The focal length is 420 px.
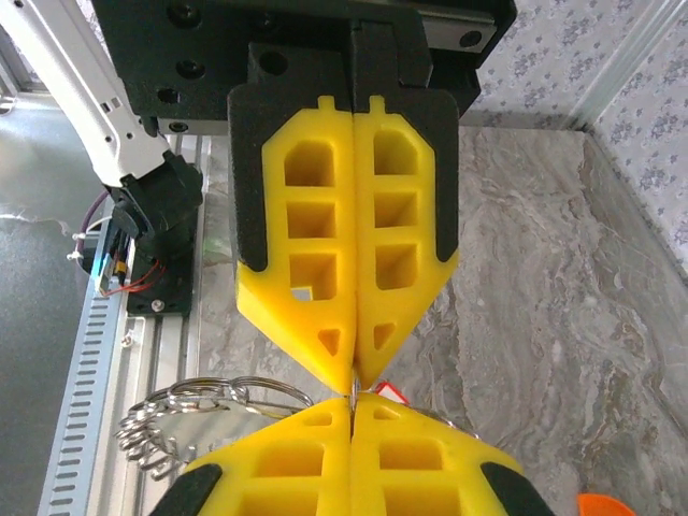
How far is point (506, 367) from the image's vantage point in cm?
52.3

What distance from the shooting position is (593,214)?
701 mm

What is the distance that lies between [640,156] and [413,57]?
2.749 ft

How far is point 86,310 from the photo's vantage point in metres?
0.48

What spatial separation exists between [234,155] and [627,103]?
918 mm

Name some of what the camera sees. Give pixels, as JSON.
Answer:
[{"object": "red key", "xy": [387, 390]}, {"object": "keyring", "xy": [205, 399]}]

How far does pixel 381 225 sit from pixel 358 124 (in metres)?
0.02

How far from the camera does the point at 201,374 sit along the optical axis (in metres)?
0.46

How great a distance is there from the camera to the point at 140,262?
20.00 inches

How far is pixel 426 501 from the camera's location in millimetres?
60

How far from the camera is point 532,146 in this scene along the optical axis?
2.539ft

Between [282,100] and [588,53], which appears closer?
[282,100]

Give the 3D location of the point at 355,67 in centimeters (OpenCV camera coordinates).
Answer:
(0.2, -4.2, 9.2)

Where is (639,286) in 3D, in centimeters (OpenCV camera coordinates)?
(44.5, 4.2, 63.0)

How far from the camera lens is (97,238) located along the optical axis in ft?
1.75

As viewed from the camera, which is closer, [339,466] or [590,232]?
[339,466]

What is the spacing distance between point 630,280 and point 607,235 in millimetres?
83

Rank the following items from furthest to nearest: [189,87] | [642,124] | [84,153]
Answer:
[642,124] → [84,153] → [189,87]
